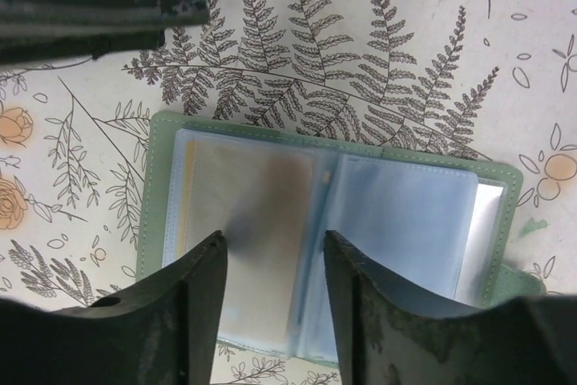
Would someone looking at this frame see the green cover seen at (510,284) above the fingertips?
No.
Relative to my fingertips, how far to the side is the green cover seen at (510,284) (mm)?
It's 104 millimeters right.
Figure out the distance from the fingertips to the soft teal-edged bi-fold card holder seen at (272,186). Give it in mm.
The soft teal-edged bi-fold card holder is 24 millimeters away.
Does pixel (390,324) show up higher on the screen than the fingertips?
No.
